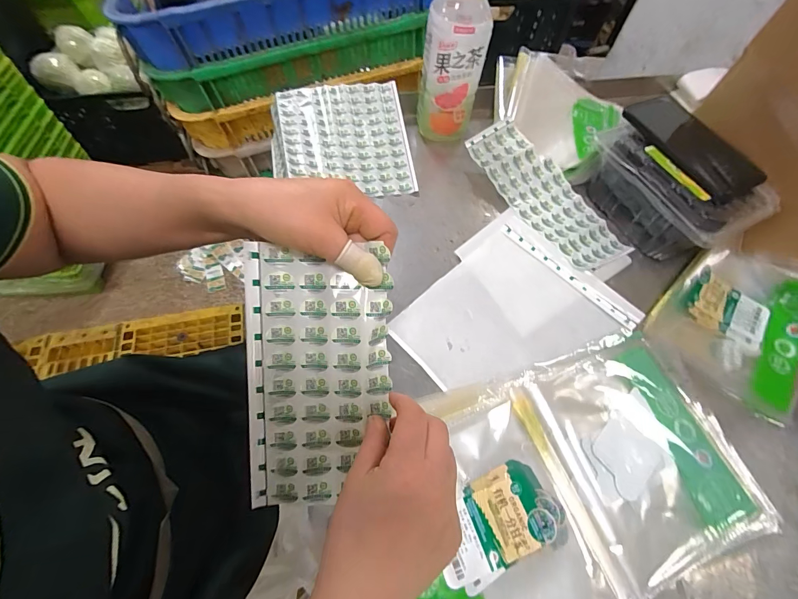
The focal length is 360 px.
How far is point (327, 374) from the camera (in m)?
0.28
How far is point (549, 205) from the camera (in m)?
0.51
